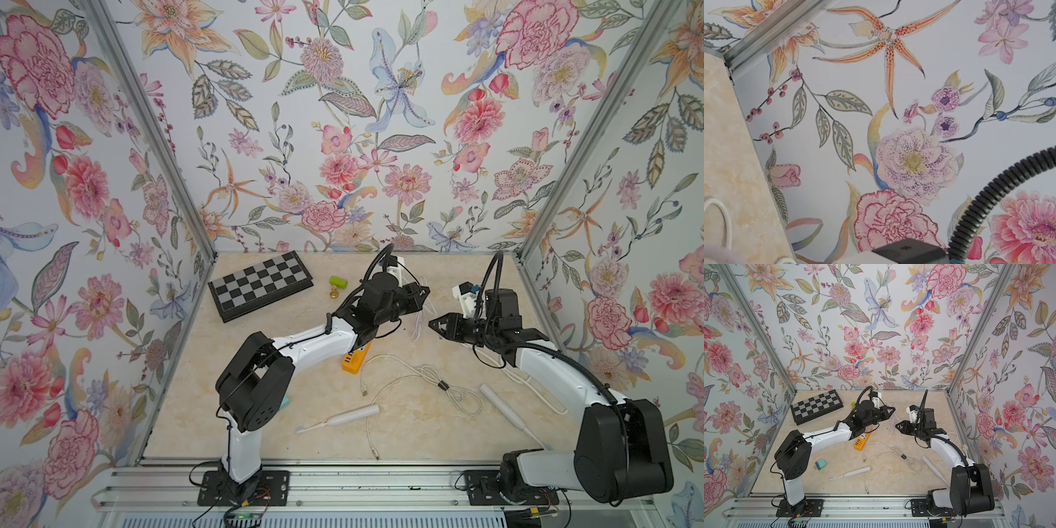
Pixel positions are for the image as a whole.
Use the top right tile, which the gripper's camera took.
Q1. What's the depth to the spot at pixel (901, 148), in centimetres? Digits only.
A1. 58

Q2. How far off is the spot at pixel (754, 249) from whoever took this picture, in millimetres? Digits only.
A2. 426

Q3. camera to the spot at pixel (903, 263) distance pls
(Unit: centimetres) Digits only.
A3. 14

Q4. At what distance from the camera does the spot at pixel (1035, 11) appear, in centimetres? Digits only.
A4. 55

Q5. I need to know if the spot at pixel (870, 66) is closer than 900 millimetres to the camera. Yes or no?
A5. yes

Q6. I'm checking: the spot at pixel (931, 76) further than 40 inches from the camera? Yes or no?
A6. no

